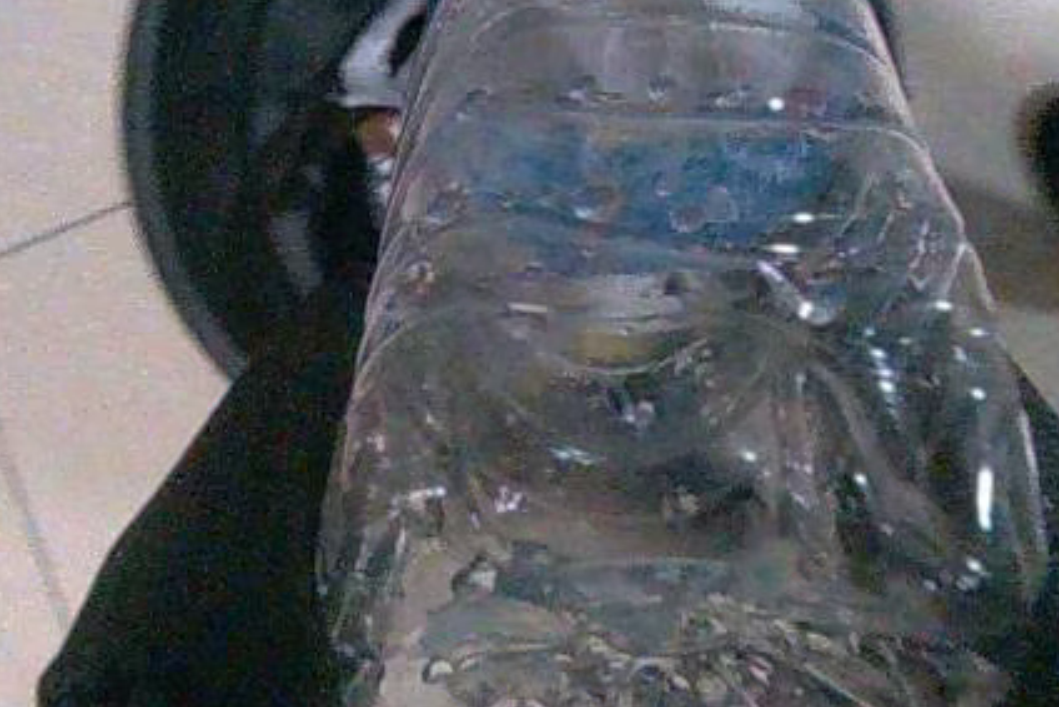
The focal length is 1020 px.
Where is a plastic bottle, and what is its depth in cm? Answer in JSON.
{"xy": [683, 518], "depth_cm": 6.4}
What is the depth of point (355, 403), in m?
0.070
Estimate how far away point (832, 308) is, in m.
0.069
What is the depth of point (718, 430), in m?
0.065
